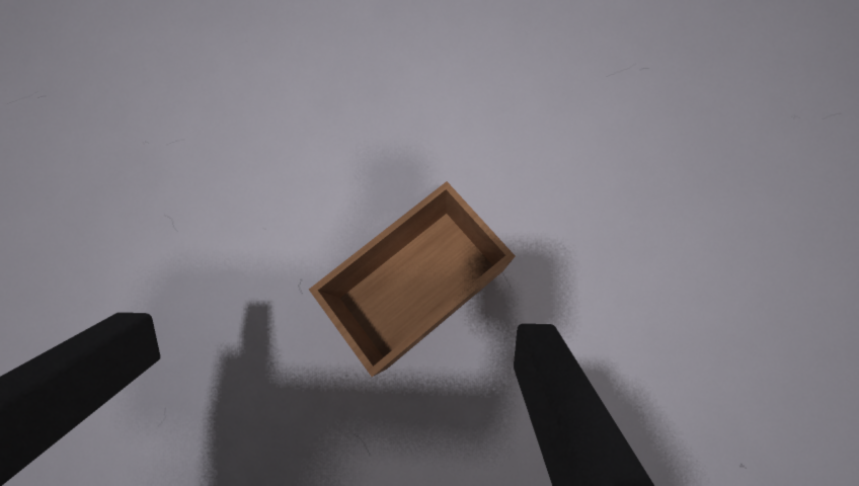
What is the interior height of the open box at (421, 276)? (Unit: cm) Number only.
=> 2.8
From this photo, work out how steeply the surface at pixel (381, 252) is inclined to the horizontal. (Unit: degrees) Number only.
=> 90
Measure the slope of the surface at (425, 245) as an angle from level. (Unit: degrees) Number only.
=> 0
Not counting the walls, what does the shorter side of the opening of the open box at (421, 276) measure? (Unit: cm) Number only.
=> 3.4
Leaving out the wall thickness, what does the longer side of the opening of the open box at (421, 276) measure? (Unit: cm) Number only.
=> 6.1
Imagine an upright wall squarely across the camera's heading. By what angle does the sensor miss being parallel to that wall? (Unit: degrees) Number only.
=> 75
